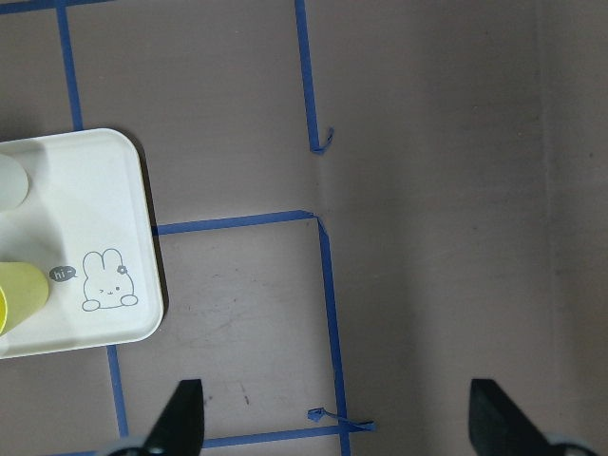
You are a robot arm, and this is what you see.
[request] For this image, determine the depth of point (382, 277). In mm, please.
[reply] roughly 471 millimeters
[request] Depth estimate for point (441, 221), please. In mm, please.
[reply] roughly 466 millimeters
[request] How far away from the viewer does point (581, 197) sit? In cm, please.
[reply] roughly 46.5 centimeters
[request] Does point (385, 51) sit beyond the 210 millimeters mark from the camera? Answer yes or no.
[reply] yes
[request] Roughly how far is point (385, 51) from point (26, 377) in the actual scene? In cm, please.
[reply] roughly 51.6 centimeters
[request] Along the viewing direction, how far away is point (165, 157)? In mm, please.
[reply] roughly 457 millimeters
